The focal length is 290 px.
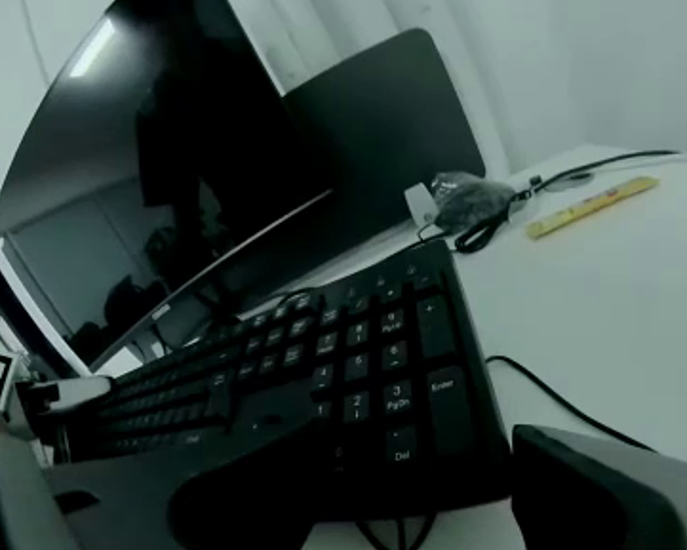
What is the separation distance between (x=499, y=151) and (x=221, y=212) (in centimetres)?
42.5

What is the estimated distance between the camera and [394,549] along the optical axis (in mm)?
102

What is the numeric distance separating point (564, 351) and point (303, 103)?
0.418m

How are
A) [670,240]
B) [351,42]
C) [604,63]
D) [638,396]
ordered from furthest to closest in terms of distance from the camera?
[351,42], [604,63], [670,240], [638,396]

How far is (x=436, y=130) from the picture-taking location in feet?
1.212

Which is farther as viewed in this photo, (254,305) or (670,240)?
(254,305)

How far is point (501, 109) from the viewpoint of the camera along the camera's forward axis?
0.407m

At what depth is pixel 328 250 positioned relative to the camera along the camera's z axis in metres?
0.474

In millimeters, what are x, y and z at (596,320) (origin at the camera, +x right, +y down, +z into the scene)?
(153, 28, 131)

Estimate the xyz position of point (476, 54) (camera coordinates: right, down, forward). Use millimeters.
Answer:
(197, -371, 376)

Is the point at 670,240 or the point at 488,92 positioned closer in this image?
the point at 670,240

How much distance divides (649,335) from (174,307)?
0.523 meters

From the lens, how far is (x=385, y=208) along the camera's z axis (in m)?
0.432

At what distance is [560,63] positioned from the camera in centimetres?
34.7

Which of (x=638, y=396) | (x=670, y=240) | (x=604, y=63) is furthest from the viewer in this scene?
(x=604, y=63)

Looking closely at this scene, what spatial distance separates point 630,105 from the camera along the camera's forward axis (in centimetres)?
25.7

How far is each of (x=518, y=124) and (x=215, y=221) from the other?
0.498 metres

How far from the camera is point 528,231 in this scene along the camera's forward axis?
0.246 meters

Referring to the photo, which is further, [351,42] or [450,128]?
[351,42]

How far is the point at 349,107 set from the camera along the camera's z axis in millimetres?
372

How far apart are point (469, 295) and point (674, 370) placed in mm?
159

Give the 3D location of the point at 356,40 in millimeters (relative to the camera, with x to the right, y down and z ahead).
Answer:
(3, -404, 430)

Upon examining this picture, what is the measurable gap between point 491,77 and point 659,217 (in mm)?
373
